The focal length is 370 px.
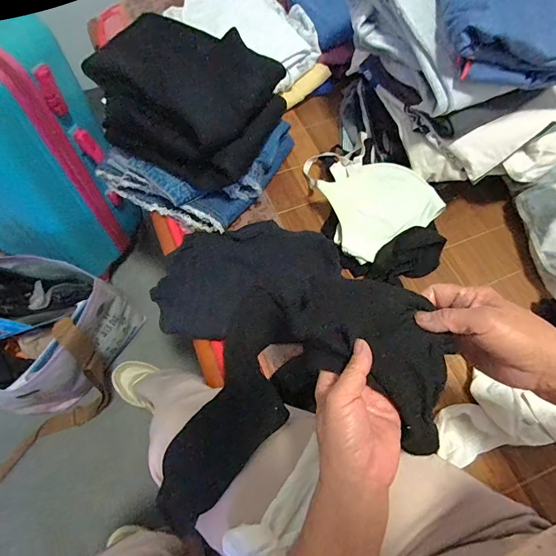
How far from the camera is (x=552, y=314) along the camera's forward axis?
0.551 m

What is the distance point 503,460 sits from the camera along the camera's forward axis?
0.484 meters

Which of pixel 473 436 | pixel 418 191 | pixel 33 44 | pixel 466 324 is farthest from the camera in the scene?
pixel 33 44

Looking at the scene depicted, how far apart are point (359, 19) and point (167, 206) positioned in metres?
0.392

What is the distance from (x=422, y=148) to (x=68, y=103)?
62.3cm

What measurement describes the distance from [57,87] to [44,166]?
14.4 cm

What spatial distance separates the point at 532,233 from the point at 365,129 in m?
0.312

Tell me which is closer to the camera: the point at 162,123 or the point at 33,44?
the point at 162,123

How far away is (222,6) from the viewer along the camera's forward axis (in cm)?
70.9

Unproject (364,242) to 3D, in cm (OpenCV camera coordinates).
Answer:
(12.6, -5.1, 54.9)

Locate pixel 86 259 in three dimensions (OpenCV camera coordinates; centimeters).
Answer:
(-46.0, -4.6, 88.7)

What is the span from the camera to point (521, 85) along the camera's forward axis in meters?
0.467

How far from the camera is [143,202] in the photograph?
0.627 metres

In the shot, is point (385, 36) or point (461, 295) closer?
point (461, 295)

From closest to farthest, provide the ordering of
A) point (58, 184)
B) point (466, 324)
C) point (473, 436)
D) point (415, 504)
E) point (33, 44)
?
point (466, 324) < point (415, 504) < point (473, 436) < point (33, 44) < point (58, 184)

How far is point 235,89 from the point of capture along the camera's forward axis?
1.719 feet

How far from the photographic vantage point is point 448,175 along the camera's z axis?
57.6 centimetres

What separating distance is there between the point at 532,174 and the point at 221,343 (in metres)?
0.533

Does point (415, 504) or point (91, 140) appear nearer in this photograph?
point (415, 504)

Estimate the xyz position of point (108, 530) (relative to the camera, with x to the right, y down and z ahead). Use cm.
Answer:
(-37.7, 56.0, 82.6)

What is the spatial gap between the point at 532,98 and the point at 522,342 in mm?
403

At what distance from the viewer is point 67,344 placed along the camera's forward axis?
26.49 inches

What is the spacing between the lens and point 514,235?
0.627 metres
